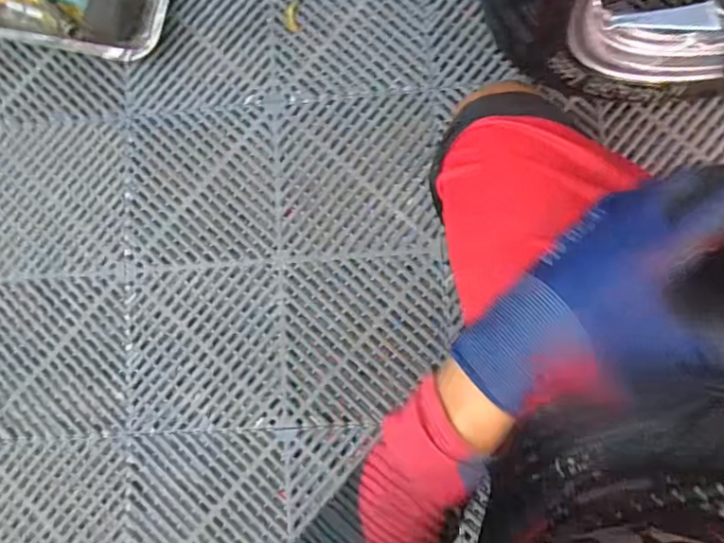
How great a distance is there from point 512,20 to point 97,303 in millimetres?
608

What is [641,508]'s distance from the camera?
12.00 inches

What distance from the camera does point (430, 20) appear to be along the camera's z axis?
67.4cm

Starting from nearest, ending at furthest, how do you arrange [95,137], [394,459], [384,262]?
[394,459] → [384,262] → [95,137]

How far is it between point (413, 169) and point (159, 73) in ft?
1.151

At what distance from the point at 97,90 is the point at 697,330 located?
0.756 m

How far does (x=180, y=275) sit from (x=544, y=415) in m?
0.493

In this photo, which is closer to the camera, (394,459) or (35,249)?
(394,459)

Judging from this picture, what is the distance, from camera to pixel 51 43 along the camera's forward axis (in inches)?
30.24

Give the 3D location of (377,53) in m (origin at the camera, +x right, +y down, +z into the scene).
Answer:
(0.020, -0.274, 0.686)

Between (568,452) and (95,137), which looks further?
(95,137)

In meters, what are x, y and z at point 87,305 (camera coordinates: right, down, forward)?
(-0.338, 0.037, 0.759)

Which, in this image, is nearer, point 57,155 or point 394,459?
point 394,459

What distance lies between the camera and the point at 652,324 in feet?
1.001

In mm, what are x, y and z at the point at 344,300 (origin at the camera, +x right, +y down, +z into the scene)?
(-18, 32, 694)

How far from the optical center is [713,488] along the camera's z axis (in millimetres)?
293

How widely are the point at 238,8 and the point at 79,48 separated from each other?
20.0 cm

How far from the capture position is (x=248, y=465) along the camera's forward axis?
0.716m

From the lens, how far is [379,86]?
0.684 m

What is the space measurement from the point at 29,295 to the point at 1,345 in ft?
0.225

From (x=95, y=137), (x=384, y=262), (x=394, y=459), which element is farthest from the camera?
(x=95, y=137)

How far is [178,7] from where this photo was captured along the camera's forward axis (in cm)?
72.7

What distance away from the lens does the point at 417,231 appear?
26.92 inches
